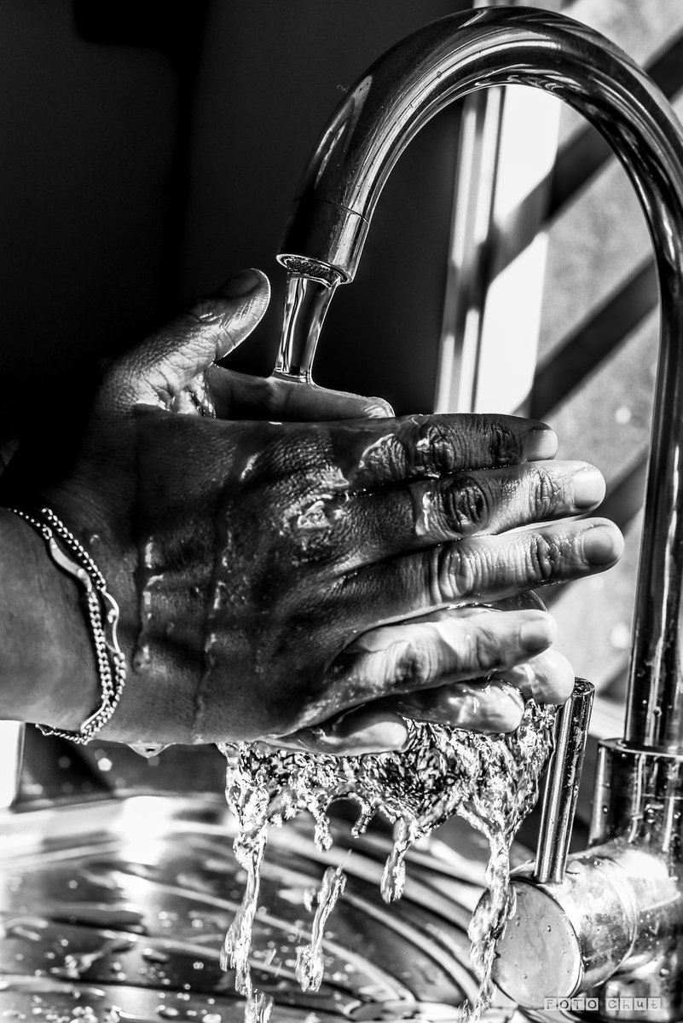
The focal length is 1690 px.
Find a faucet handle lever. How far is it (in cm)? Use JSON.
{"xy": [563, 783], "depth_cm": 54.5}
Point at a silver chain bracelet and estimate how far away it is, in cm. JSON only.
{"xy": [95, 615], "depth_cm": 47.6}
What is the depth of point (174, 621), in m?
0.481
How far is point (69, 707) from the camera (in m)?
0.483
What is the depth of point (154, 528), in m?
0.484
